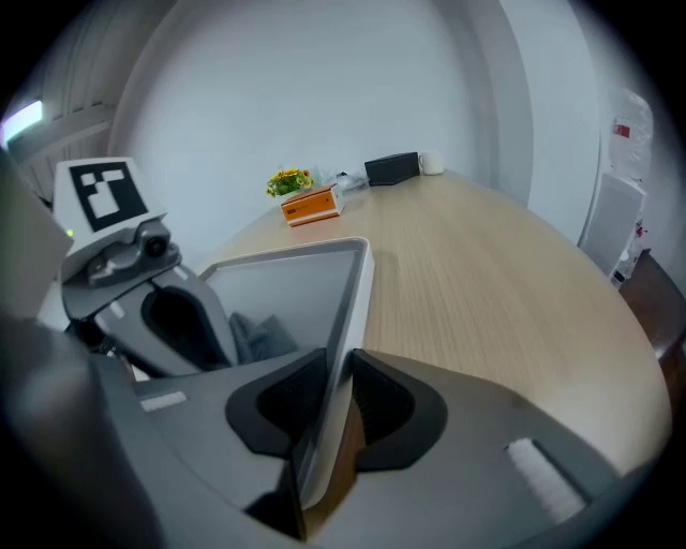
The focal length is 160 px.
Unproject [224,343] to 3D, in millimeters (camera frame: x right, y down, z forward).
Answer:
(-96, 58, 107)

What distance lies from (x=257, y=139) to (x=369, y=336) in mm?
1078

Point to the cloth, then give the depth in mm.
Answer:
[264, 337], 141 mm

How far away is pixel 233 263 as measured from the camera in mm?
270

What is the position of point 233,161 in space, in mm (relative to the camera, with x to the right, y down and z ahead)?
(-681, -683, 768)

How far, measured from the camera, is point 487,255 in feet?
0.525

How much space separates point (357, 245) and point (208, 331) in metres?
0.179

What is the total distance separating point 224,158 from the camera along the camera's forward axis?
753mm

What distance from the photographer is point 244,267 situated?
251 millimetres

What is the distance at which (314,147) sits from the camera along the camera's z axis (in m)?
0.692

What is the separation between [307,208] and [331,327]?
35.8cm

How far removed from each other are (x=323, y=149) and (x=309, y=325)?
865 mm

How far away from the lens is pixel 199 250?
4.370ft

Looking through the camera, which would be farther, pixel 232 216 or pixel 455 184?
pixel 232 216

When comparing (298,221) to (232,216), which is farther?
(232,216)

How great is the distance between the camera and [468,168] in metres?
0.598

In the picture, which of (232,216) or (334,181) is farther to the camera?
(232,216)

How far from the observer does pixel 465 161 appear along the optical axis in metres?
0.581
